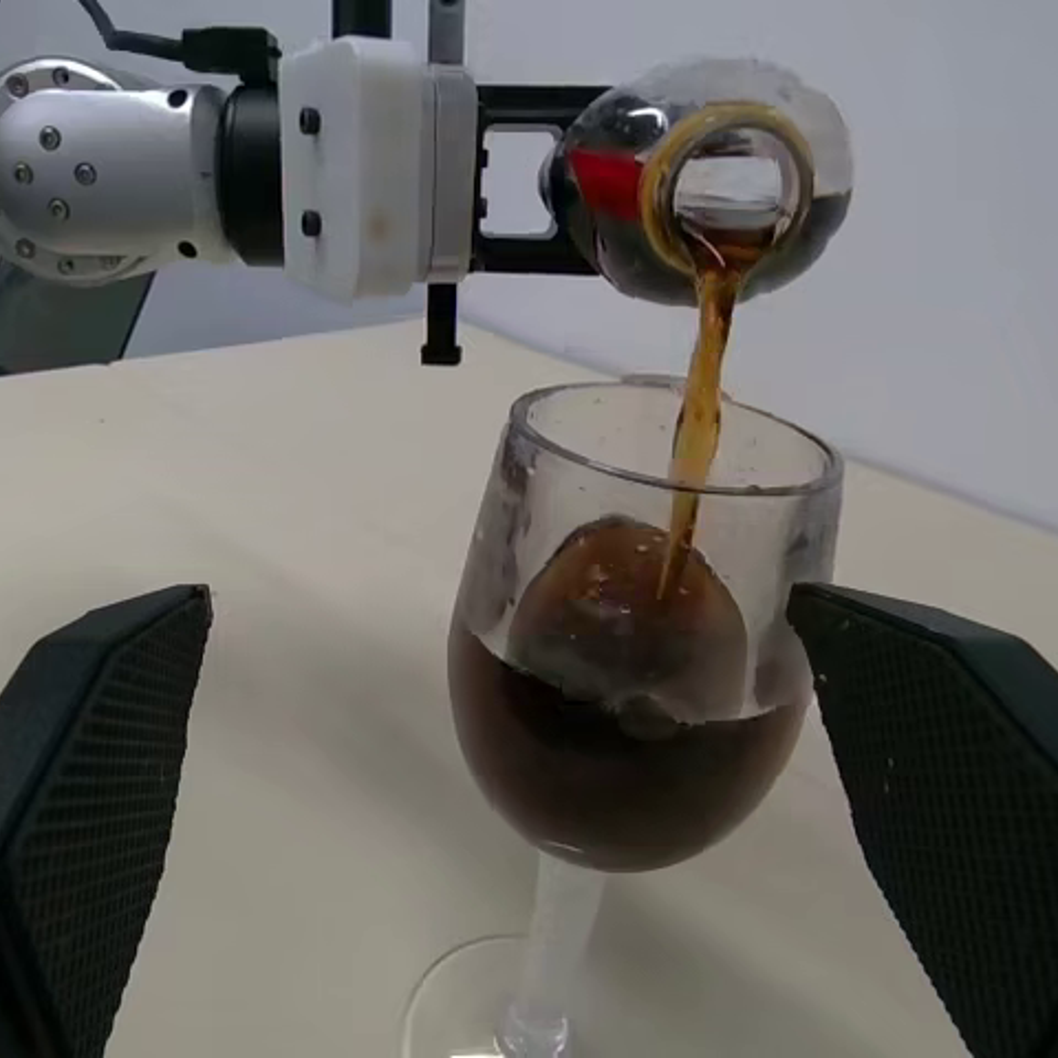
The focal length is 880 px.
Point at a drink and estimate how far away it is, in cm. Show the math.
Pixel: (611, 743)
Opposite edges: (530, 588), (715, 838)
Size in pixels = √((715 - 530)² + (838 - 588)²) = 311 px
Actual size ≈ 5.5 cm
Depth = focal length · actual size / size in pixels = 880 · 5.5 / 311 = 15.6 cm
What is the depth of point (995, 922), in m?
0.068
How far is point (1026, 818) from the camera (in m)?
0.065
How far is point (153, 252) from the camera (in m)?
0.239
